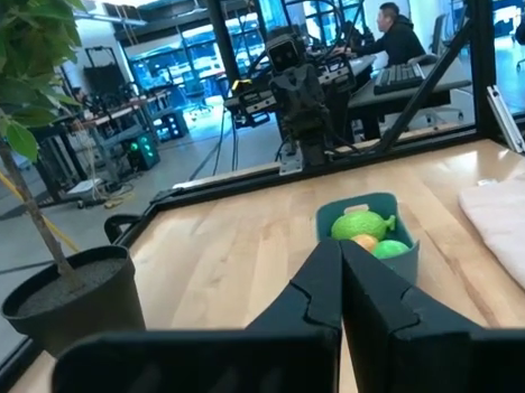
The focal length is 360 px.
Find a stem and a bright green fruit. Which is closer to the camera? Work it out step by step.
Stem: at (65, 269), depth ≈ 36.8 cm
Bright green fruit: at (359, 223), depth ≈ 45.5 cm
Comparison: 36.8 < 45.5
Closer: stem
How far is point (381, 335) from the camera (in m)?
0.065
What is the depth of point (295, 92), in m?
0.549
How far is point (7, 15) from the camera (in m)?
0.277
